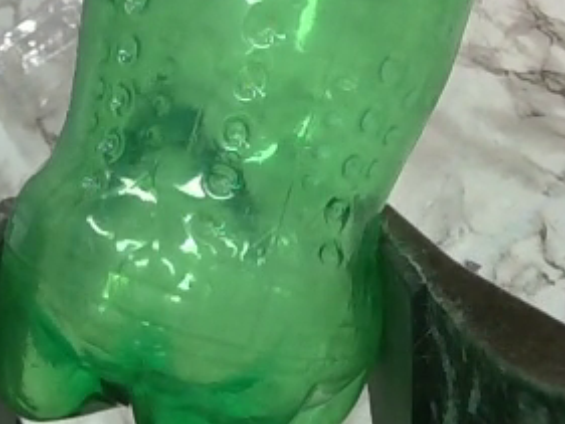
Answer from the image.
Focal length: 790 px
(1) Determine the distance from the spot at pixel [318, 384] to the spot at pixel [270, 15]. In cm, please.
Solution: approx. 5.0 cm
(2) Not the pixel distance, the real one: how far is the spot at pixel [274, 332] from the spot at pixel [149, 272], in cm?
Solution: approx. 1.8 cm
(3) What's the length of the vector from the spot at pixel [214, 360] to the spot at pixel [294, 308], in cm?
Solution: approx. 1.2 cm
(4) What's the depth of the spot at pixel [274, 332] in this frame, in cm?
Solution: approx. 10.4 cm
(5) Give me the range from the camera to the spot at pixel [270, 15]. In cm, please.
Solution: approx. 10.3 cm
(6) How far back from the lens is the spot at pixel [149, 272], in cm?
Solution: approx. 9.9 cm
